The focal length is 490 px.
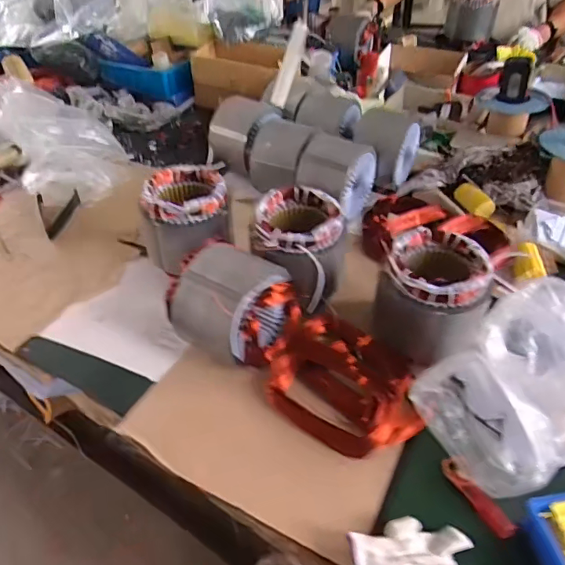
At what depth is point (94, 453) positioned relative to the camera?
1444mm

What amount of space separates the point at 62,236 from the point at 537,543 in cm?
94.6

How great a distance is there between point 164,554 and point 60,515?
0.32m

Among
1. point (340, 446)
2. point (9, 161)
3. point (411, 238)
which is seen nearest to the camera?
point (340, 446)

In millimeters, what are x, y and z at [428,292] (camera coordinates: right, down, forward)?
(194, 13, 652)

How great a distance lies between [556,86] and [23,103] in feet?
4.70

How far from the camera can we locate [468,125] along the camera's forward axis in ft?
4.28

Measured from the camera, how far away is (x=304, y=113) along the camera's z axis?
115.0cm

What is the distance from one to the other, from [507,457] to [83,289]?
749mm

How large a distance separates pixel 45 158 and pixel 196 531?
37.73 inches

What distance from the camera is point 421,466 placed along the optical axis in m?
0.68

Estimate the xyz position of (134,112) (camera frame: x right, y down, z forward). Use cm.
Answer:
(-43.5, -49.9, 144.8)

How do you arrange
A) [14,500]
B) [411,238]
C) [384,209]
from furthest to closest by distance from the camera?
[14,500], [384,209], [411,238]

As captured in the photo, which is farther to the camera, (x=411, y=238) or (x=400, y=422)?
(x=411, y=238)

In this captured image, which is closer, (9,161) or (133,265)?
(133,265)

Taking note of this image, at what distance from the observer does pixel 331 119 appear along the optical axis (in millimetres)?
1120

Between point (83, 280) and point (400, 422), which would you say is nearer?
point (400, 422)

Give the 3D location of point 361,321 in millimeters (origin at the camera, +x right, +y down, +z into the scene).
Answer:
(139, 68, 866)

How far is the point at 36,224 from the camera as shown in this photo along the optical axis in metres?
1.03

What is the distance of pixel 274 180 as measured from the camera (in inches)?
40.10

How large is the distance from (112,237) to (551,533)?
87.3 centimetres

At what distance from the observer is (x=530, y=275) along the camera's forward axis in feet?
2.90

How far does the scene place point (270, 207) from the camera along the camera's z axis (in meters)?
0.81
